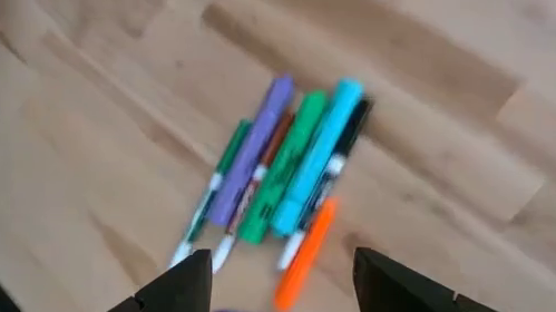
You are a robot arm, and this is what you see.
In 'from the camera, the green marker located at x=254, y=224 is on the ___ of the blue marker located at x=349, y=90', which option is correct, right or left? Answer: left
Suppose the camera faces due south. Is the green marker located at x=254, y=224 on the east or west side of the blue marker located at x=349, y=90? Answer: east
